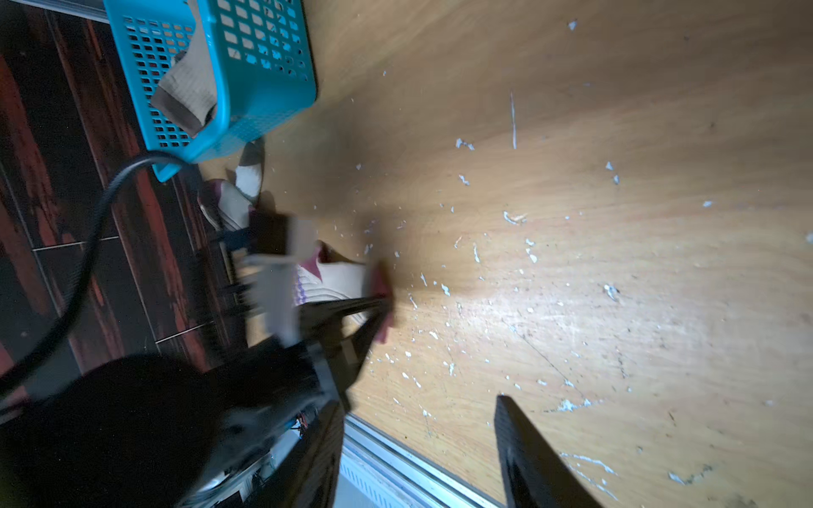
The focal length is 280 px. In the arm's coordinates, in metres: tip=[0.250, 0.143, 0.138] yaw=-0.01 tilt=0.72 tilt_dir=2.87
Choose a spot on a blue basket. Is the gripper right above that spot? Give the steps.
Blue basket: at (264, 65)
Where the gripper would land: (540, 287)
Gap right in the image ≈ -0.225 m
Gap up in the image ≈ 0.148 m
Image right, in the arm's axes = (cos(yaw), sin(yaw)) = (cos(-0.01), sin(-0.01)) = (1.000, -0.010)
Image up, in the arm's axes = (-sin(yaw), cos(yaw)) = (0.010, 1.000)
Move = gap right × image right + gap up × image up = -0.225 × (1.000, -0.010) + 0.148 × (0.010, 1.000) = (-0.224, 0.150) m
Goal = tip + move = (0.250, 0.143) + (-0.224, 0.150) = (0.026, 0.293) m
Distance to move = √((-0.224)² + 0.150²) = 0.270 m
Lined up (within 0.02 m)? 0.270 ≥ 0.02, so no
